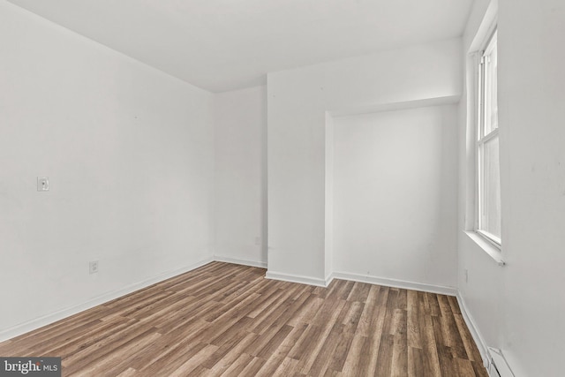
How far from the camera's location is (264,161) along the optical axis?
13.9 ft

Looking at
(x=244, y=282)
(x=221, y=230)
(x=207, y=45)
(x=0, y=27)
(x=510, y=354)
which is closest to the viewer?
(x=510, y=354)

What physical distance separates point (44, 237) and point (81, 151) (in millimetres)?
859

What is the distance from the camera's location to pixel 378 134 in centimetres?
345

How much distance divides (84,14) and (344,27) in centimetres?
233

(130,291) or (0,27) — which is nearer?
(0,27)

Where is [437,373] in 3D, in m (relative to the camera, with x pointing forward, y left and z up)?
(1.82, -1.01, -1.21)

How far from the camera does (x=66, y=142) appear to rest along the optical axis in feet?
8.70

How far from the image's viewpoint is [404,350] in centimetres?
209

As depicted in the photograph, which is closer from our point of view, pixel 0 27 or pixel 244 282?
pixel 0 27

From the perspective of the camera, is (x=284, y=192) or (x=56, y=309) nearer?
(x=56, y=309)

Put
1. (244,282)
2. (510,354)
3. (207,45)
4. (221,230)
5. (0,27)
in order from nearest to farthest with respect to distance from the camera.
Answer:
1. (510,354)
2. (0,27)
3. (207,45)
4. (244,282)
5. (221,230)

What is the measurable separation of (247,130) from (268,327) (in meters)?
2.88

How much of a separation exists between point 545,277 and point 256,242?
3.55 meters

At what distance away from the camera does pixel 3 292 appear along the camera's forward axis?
7.28 ft

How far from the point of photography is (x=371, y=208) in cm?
351

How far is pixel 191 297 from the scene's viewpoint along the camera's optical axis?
307cm

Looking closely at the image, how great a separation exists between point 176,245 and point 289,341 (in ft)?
7.55

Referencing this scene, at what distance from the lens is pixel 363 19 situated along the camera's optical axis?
2539mm

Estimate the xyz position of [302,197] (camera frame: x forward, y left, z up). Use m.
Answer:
(3.56, -0.25, -0.11)

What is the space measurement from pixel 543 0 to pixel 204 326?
115 inches

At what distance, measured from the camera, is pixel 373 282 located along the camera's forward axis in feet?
11.4

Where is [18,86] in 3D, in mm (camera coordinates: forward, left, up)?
(2324, 2192, 852)
